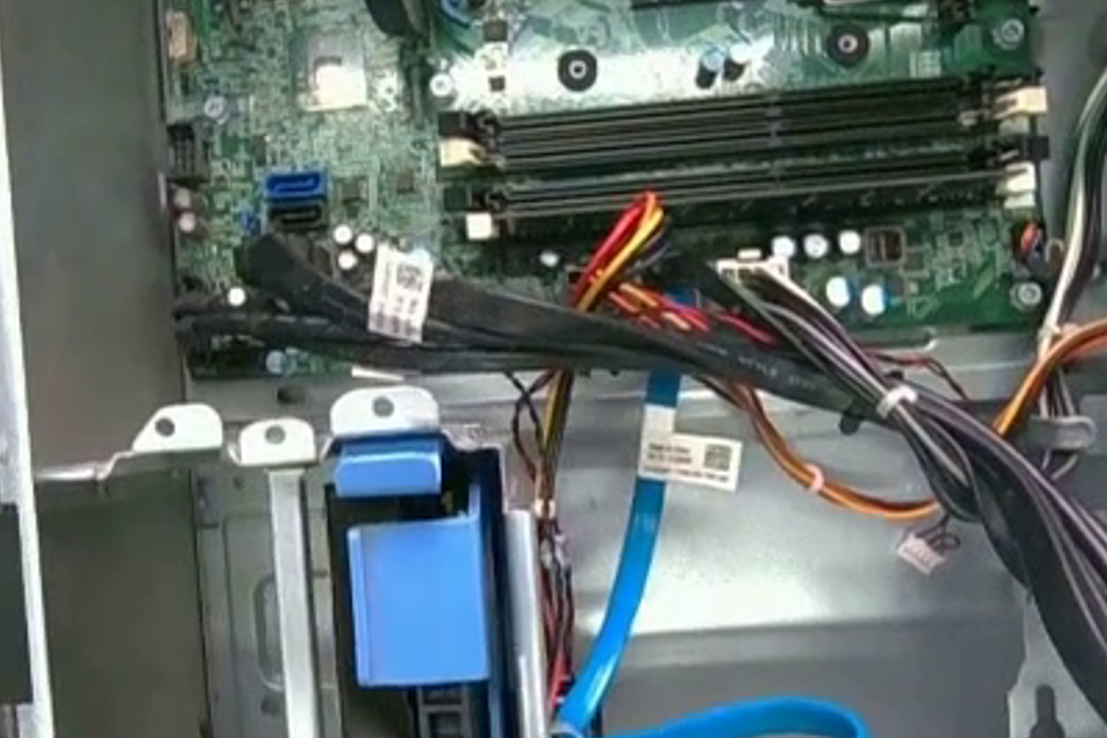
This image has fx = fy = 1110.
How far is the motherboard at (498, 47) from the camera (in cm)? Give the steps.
True size ≈ 24.4 cm
Edge pixels: (162, 47), (1033, 47)
Apparent size = 1033 - 162 = 871 px
Depth = focal length · true size / apparent size = 1110 · 24.4 / 871 = 31.1 cm
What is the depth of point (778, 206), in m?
0.289
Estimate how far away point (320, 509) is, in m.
0.185
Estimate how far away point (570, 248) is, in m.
0.308
